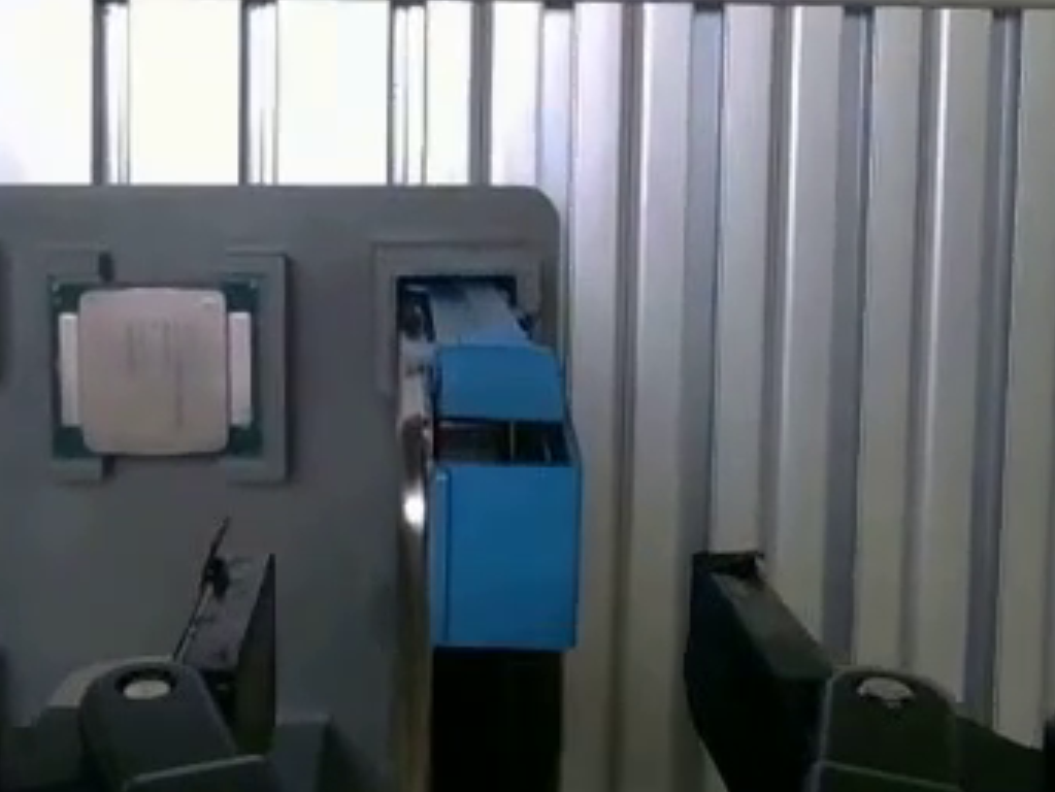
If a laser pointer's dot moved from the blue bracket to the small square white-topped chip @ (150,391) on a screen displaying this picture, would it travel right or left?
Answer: left
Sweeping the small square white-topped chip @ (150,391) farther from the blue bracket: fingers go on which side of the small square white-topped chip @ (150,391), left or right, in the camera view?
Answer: right
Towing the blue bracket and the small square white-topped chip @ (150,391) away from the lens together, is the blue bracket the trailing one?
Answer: yes
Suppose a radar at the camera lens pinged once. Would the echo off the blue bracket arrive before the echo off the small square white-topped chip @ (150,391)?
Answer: yes
